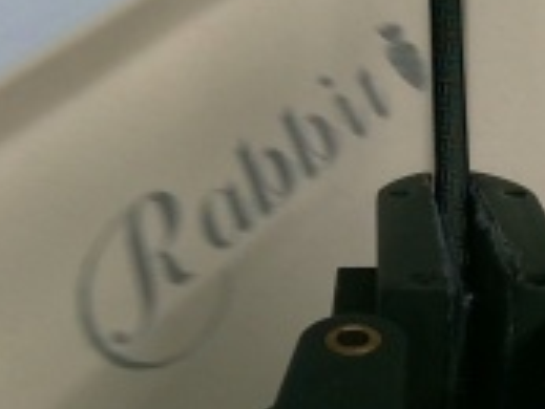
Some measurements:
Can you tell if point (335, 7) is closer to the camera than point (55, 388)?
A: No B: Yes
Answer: A
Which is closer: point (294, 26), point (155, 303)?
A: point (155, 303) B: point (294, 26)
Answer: A
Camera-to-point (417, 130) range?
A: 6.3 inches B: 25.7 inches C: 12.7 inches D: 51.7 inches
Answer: A
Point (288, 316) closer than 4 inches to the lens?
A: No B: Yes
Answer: A
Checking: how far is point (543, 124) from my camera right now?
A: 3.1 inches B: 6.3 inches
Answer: B
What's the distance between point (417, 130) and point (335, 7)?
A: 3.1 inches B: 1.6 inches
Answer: B
